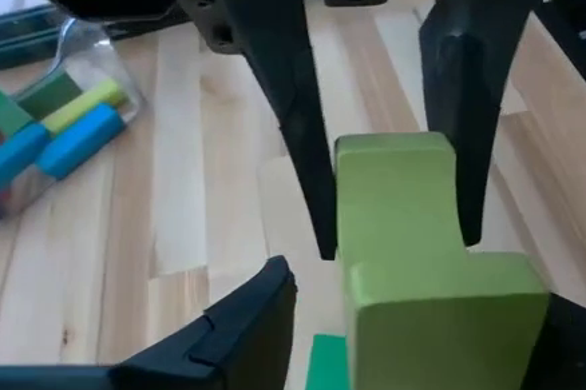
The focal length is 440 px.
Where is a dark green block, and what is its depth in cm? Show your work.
Pixel: (56, 88)
Edges: (26, 109), (72, 79)
Size in the image = sqrt((72 - 26)**2 + (109 - 79)**2) = 55 px
Actual size ~ 4.7 cm
Depth = focal length * actual size / size in the image = 440 * 4.7 / 55 = 37.6 cm
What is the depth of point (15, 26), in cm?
47.8
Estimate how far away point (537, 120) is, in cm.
33.3
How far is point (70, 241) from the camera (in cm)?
33.6
